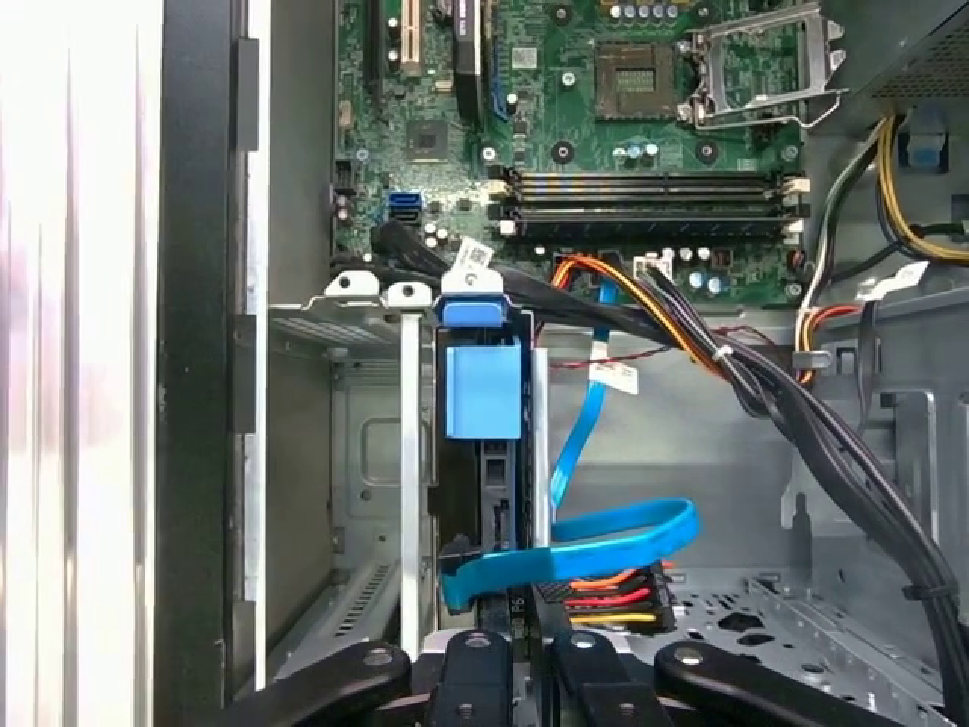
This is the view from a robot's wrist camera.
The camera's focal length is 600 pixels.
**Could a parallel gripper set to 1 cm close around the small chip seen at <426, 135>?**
no

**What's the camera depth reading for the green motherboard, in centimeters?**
31.5

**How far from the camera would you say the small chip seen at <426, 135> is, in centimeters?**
31.5

